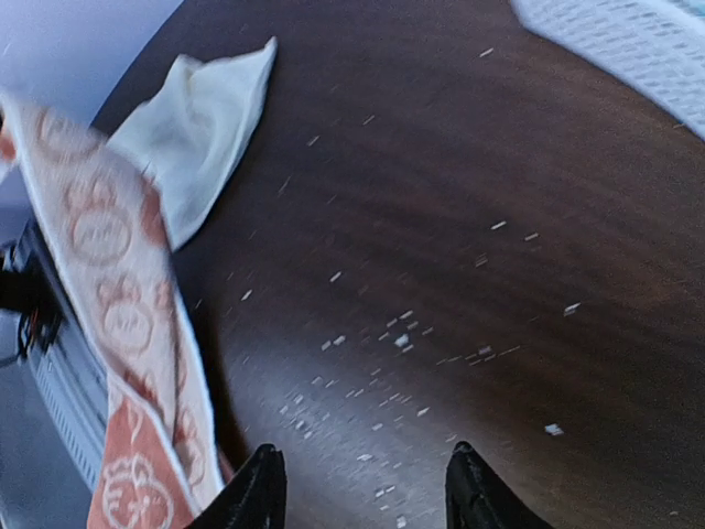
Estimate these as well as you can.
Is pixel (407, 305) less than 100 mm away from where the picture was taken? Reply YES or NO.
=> NO
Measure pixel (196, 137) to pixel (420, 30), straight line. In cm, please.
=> Around 22.6 cm, point to point.
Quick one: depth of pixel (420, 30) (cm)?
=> 28.2 cm, roughly.
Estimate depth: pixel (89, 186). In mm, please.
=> Approximately 212 mm.
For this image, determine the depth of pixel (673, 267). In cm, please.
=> I'd say 16.7 cm.
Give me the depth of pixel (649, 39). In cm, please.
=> Roughly 14.2 cm.
